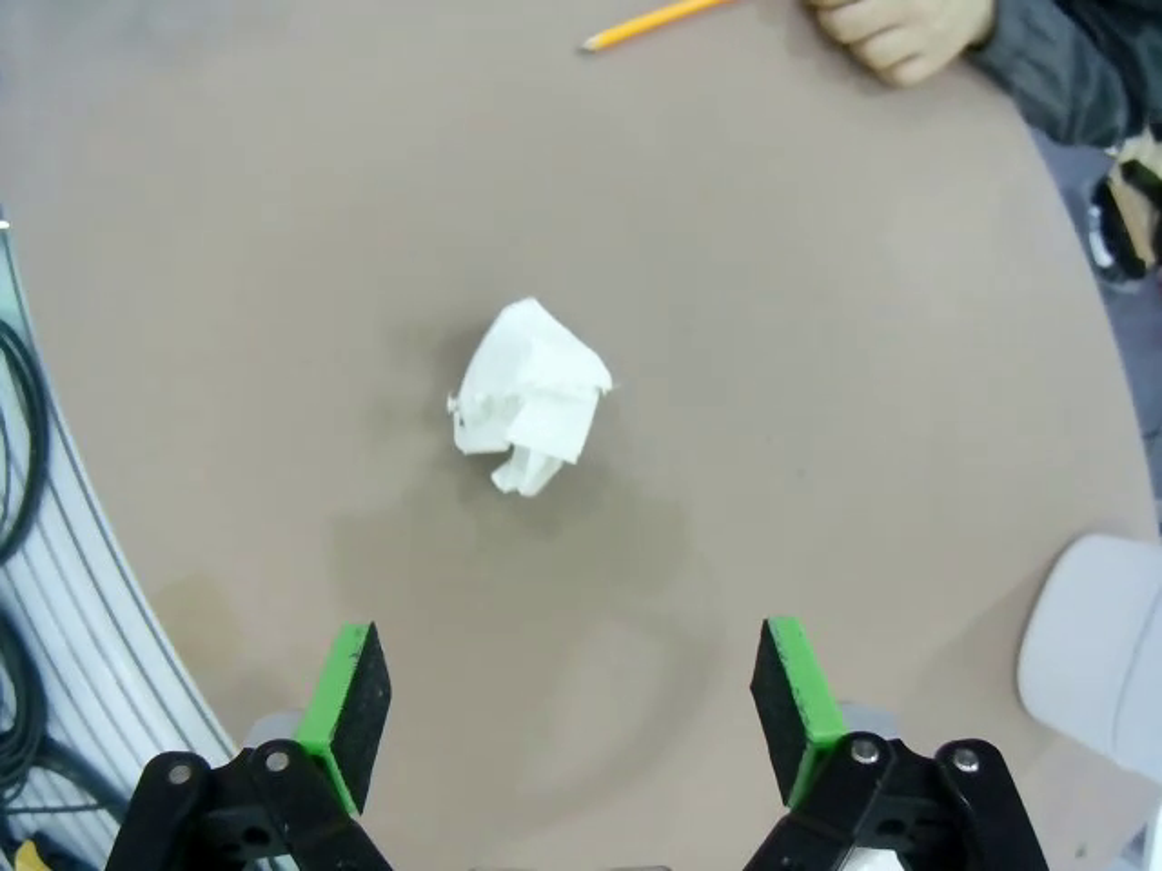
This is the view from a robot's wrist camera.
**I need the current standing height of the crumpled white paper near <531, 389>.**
36 millimeters

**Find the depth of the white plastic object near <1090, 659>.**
281 millimeters

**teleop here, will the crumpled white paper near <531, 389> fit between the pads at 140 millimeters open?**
yes

